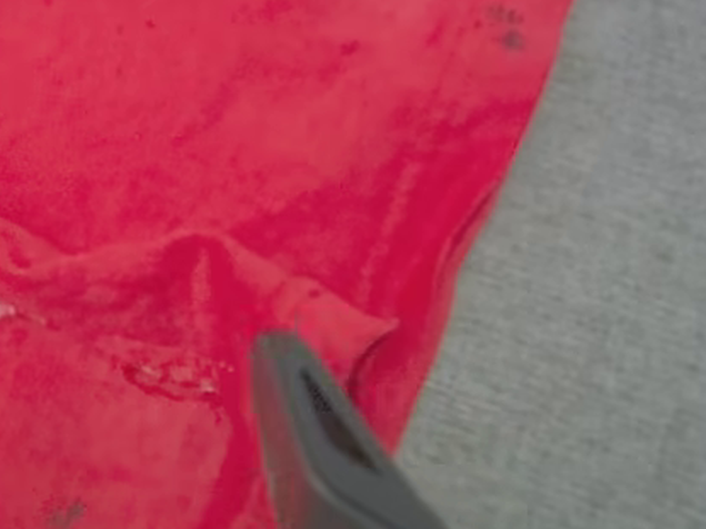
The photo places the point at 523,330 at a depth of 17.2 cm.
The range from the camera to the point at 284,400 is 9.4 cm.
The estimated depth of the point at 135,85 from the camera is 17.0 cm.
